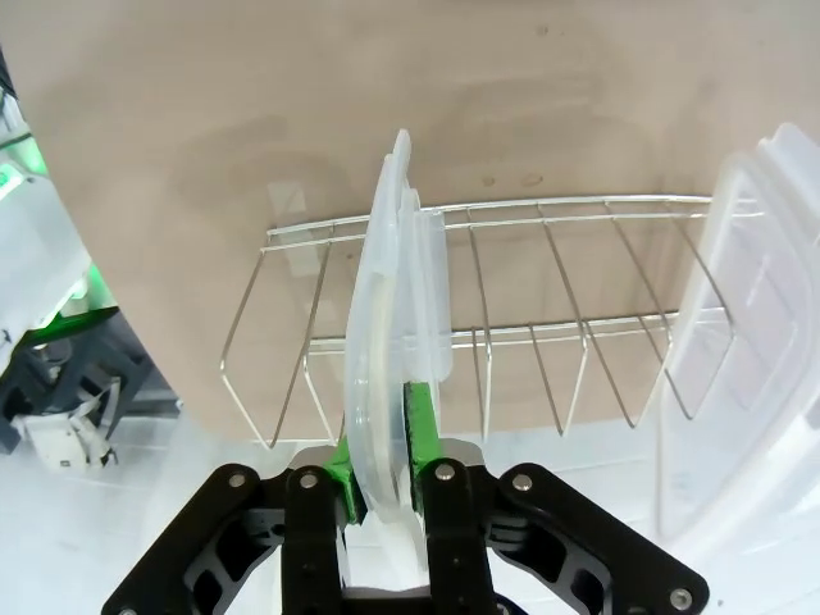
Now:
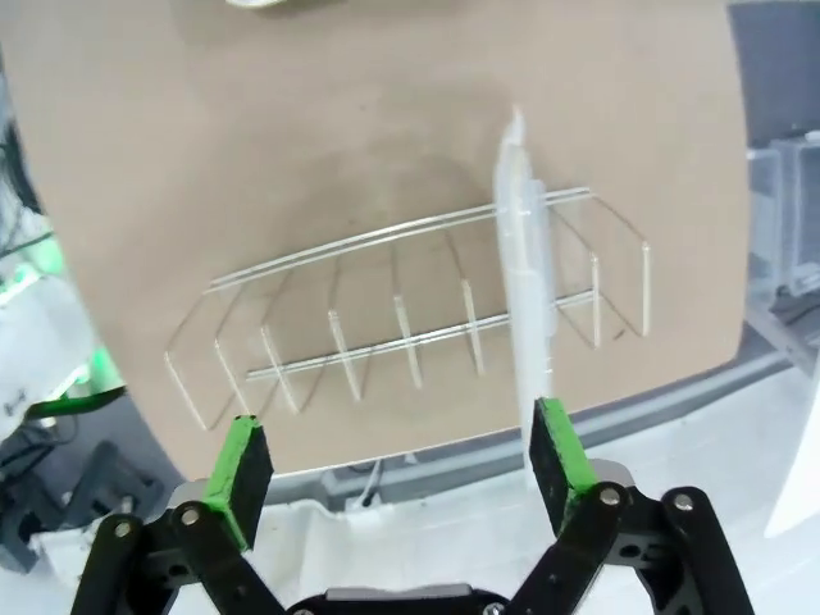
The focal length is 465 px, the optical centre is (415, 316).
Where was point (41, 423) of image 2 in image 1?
[34, 348]
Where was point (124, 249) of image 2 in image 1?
[140, 173]
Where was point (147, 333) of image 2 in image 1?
[169, 281]
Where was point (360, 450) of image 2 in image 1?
hidden
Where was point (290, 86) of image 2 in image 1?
out of view
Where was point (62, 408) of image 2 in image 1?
[55, 332]
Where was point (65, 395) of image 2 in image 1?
[59, 315]
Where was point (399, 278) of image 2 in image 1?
[530, 260]
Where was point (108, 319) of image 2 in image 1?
[114, 259]
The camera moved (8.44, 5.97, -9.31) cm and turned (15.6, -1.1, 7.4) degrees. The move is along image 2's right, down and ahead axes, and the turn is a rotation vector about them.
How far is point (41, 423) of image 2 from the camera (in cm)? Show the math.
In image 1: (34, 348)
Lens distortion: too large to triangulate
Depth ≈ 49.5 cm
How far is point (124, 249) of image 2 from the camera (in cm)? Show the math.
In image 1: (140, 173)
Lens distortion: too large to triangulate
Depth ≈ 33.9 cm
